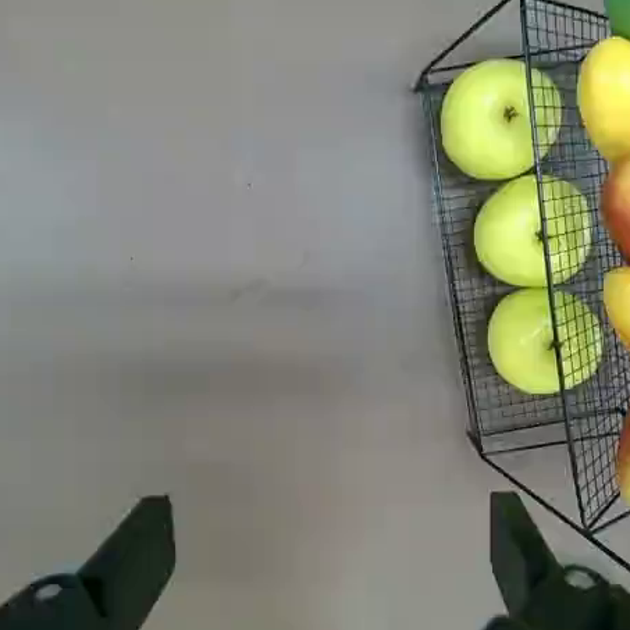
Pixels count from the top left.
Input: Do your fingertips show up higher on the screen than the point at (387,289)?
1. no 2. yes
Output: 1.
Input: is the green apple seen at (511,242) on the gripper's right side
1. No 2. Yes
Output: 2.
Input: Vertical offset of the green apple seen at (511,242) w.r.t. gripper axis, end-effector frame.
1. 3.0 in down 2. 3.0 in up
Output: 2.
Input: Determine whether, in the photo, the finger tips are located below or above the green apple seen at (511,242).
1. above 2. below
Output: 2.
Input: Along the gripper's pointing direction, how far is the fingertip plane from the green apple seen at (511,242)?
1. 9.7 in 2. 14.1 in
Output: 2.
